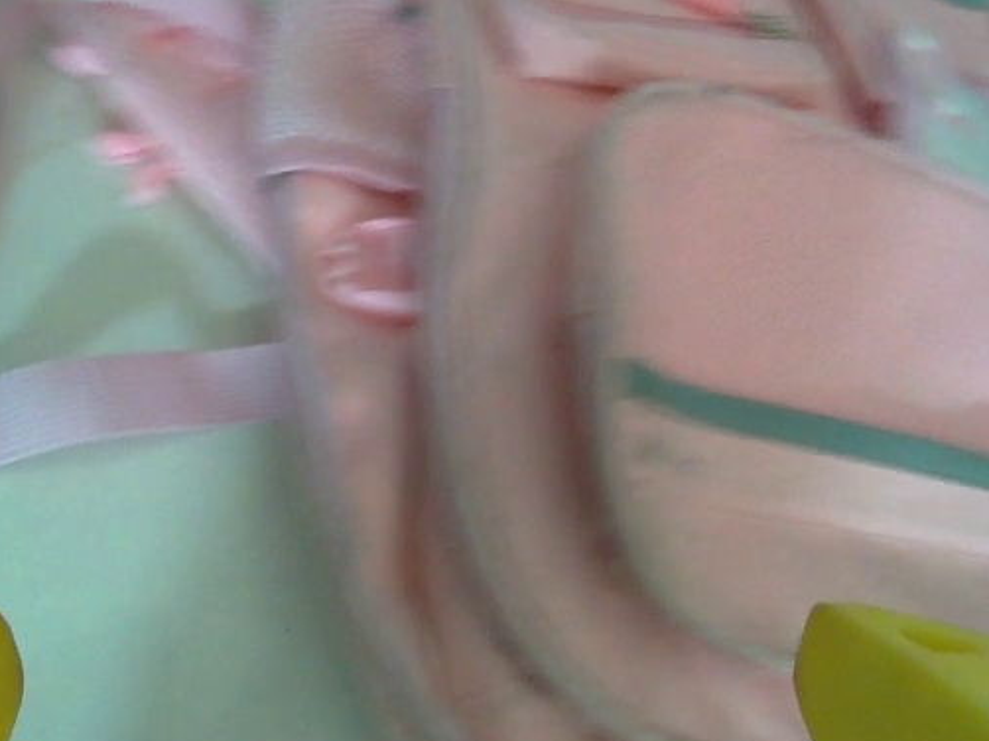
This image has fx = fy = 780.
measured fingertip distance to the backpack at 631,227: 13 centimeters
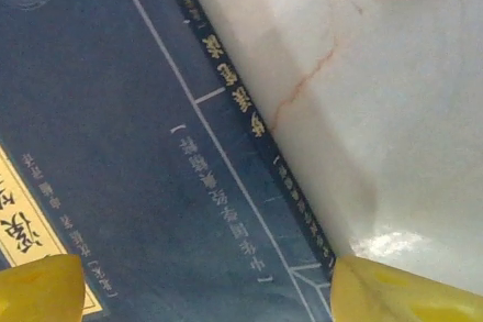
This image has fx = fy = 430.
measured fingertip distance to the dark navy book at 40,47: 7 centimeters
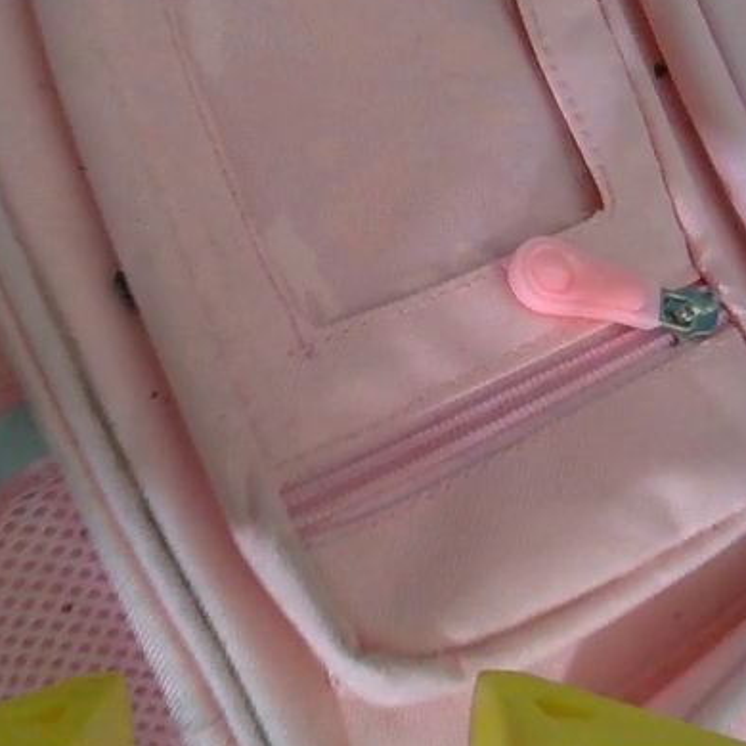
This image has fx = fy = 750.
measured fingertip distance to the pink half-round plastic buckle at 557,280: 9 centimeters
